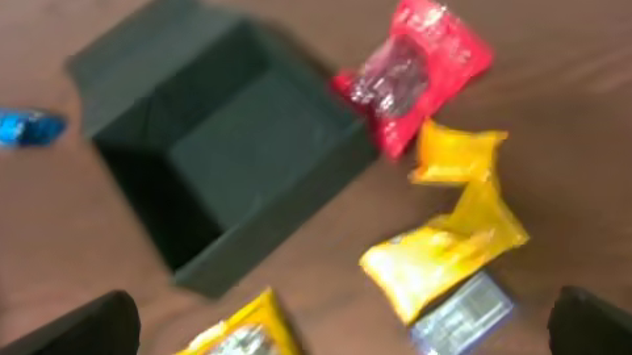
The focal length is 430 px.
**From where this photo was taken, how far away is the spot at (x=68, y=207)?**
Maybe 48.4 centimeters.

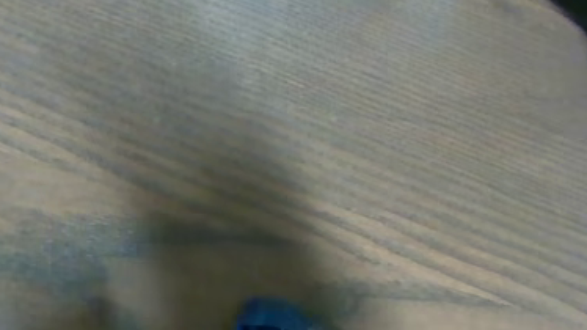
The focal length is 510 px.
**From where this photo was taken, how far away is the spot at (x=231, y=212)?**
Maybe 21.2 centimeters.

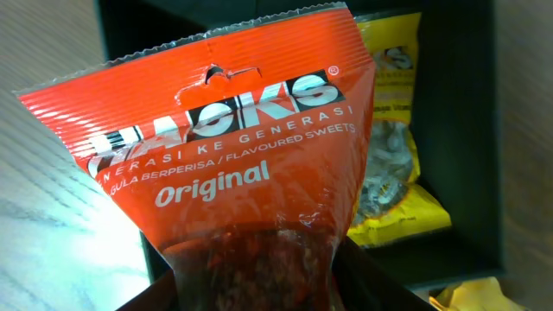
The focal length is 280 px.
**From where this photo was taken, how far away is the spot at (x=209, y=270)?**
Maybe 6.3 centimeters.

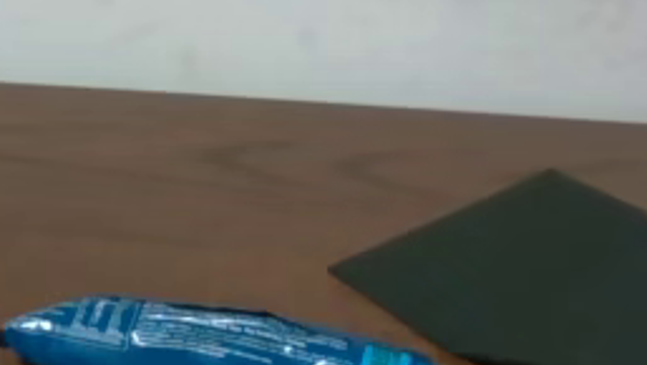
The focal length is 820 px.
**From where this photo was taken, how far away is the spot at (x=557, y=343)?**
Maybe 38.4 centimeters.

